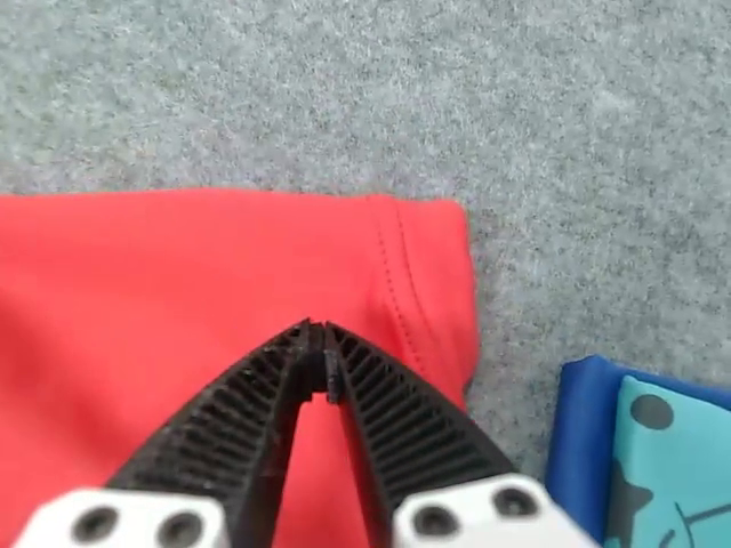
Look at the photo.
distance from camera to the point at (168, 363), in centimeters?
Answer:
15.0 cm.
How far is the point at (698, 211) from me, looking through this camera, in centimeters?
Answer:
19.0 cm.
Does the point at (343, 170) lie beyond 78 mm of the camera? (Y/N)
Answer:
Y.
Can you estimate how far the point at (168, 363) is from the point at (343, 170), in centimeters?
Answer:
8.3 cm.
